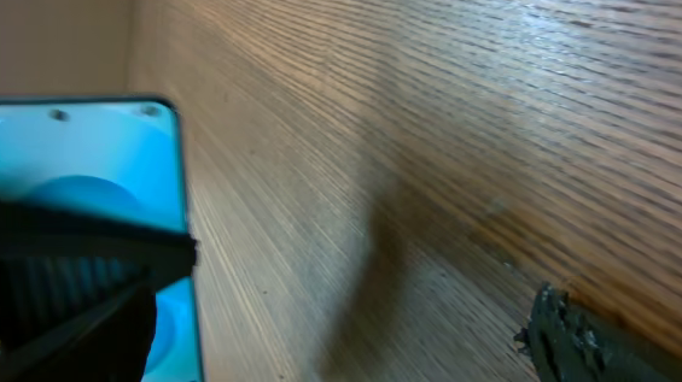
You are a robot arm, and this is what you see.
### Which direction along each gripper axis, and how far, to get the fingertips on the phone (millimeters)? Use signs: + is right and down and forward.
-84, -23, 40

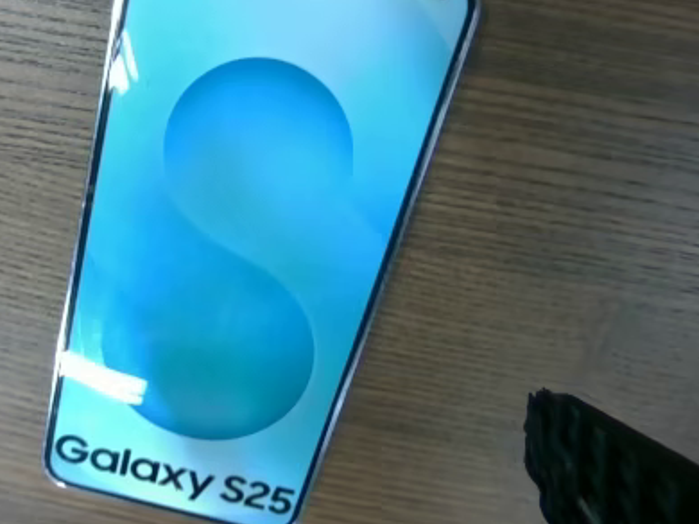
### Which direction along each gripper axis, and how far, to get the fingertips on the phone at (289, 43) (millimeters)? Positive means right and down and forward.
5, -51, 52

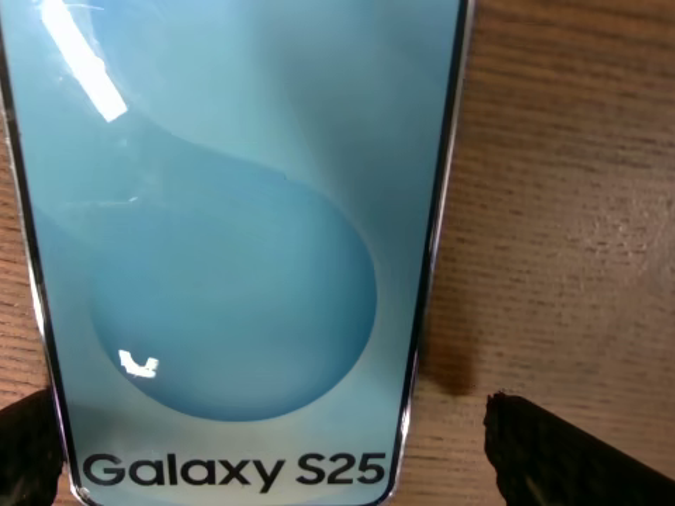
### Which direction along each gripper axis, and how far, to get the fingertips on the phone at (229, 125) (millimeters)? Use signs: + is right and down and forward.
-8, -59, 2

